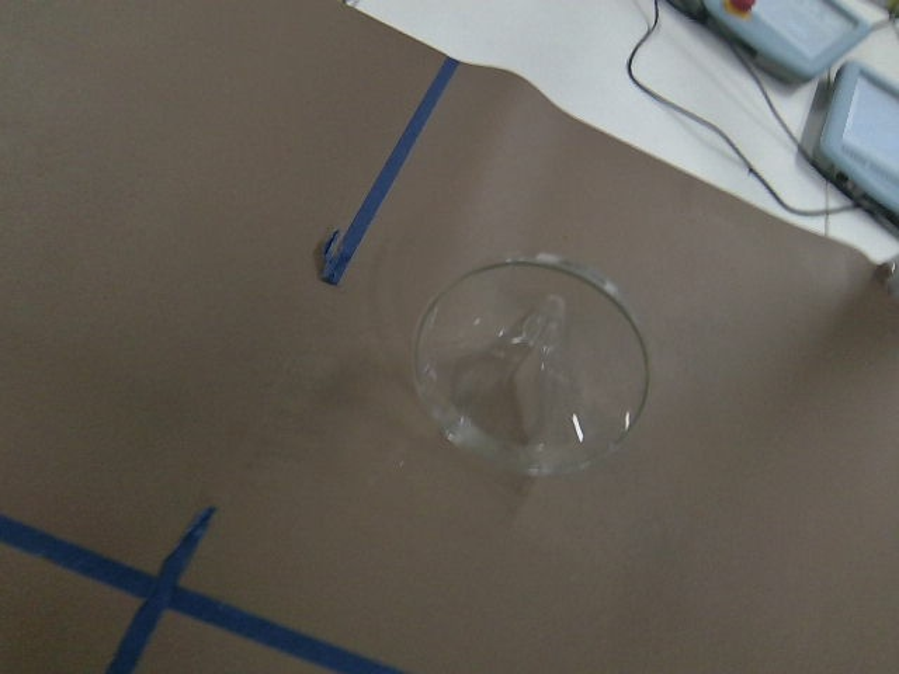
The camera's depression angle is 65 degrees.
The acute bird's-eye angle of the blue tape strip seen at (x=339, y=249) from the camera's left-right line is 67 degrees.
